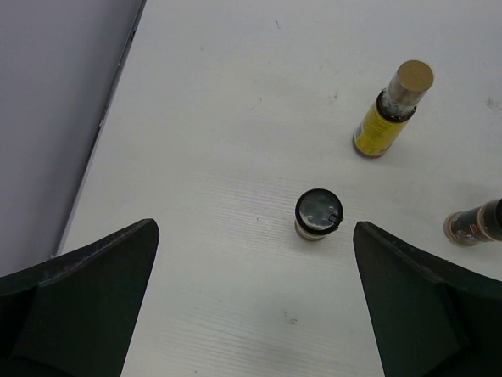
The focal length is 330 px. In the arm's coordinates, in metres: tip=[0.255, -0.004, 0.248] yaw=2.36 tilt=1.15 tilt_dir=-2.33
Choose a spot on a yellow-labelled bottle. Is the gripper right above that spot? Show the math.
Yellow-labelled bottle: pixel (393, 109)
Spot straight below the gripper: (270, 259)
Gap right in the picture ≈ 0.109 m
Gap up in the picture ≈ 0.121 m
Picture right, in the arm's axes = (cos(yaw), sin(yaw)) = (cos(2.36), sin(2.36)) = (-0.710, 0.704)
Picture up, in the arm's axes = (-sin(yaw), cos(yaw)) = (-0.704, -0.710)
Move = gap right · picture right + gap up · picture up = 0.109 · (-0.710, 0.704) + 0.121 · (-0.704, -0.710) = (-0.163, -0.009) m
Goal = tip + move = (0.255, -0.004) + (-0.163, -0.009) = (0.092, -0.013) m
Distance to move = √((-0.163)² + (-0.009)²) = 0.163 m
Lined up (within 0.02 m)? 0.163 ≥ 0.02, so no
